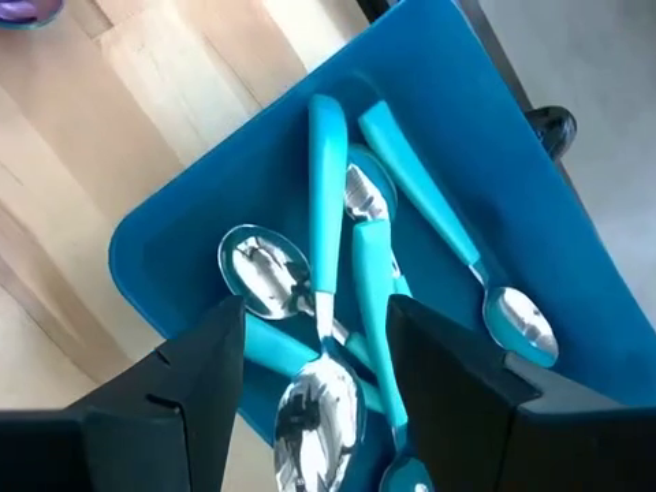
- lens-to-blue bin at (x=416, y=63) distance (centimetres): 23.0
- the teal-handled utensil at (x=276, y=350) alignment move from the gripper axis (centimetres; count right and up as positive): (-1.5, -6.8)
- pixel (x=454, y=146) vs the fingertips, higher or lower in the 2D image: higher
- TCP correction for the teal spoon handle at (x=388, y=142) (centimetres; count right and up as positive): (4.4, 2.3)
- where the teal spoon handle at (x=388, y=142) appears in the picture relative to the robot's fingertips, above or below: above
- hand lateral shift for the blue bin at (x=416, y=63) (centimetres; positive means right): 5.7
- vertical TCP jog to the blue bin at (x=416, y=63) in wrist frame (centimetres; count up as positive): 6.2
